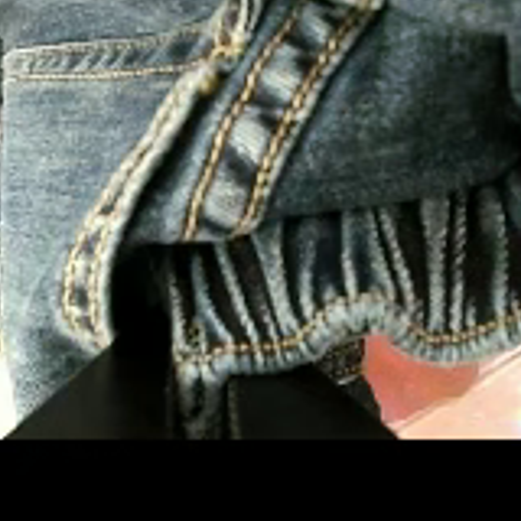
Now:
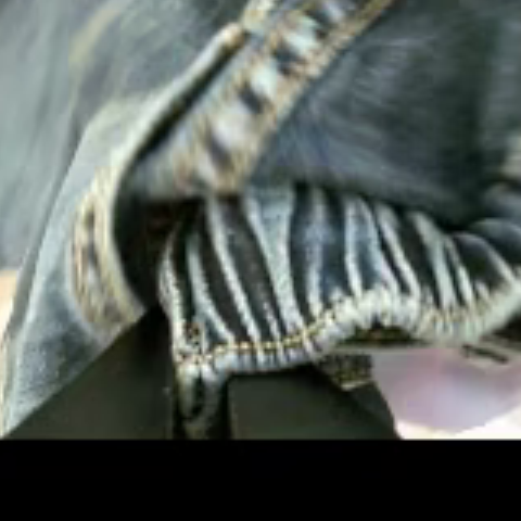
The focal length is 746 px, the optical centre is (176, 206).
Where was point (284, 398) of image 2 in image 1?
on the gripper
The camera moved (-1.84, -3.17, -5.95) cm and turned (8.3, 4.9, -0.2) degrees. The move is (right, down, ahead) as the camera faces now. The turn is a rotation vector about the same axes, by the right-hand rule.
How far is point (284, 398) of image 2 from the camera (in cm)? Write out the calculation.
In image 1: it moves with the camera, so can't triangulate
Depth by eye ≈ 11.3 cm
